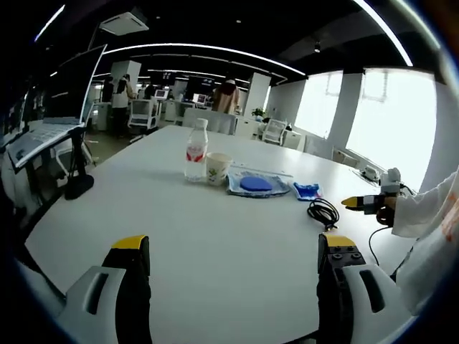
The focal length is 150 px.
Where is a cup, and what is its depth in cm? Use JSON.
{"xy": [219, 163], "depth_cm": 39.9}
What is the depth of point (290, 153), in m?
1.082
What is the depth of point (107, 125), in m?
2.742
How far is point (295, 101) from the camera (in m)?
4.384
